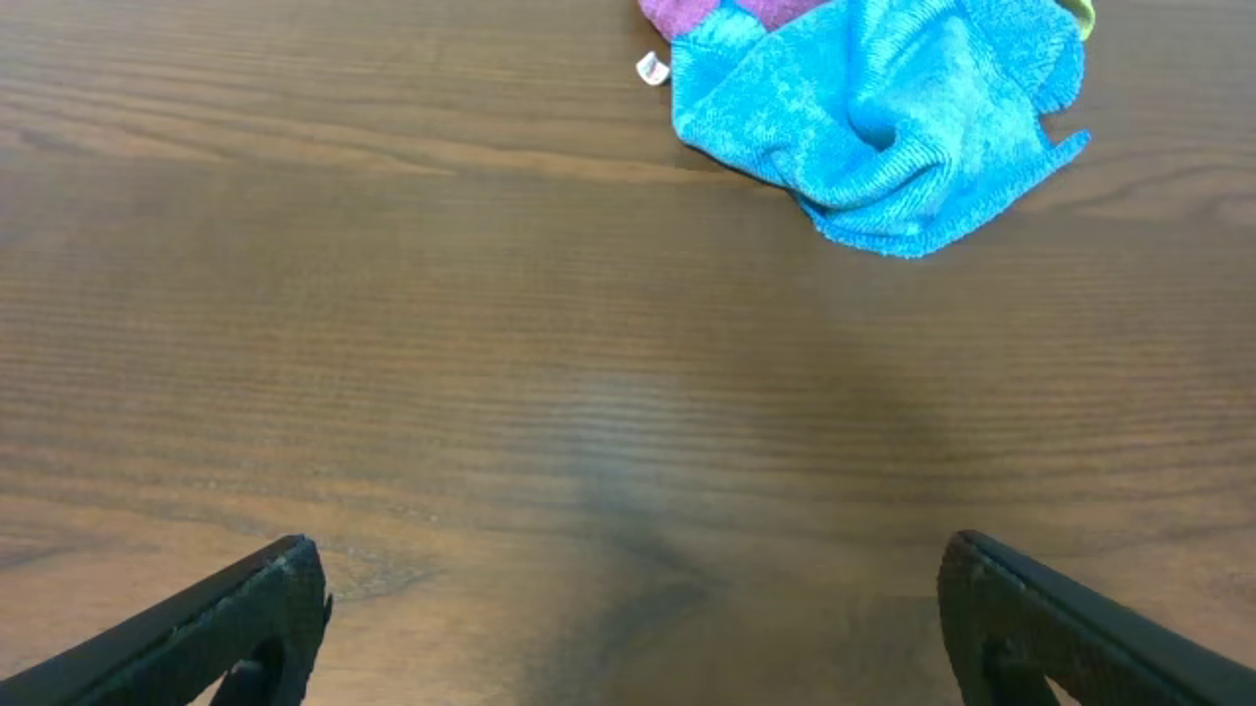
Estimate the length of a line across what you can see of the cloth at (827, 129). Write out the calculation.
Actual size ≈ 17.6 cm
Edges: (676, 129), (1045, 129)
Apparent size = 1045 − 676 = 369 px
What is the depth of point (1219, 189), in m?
0.314
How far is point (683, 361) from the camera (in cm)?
24.0
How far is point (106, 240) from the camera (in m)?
0.261
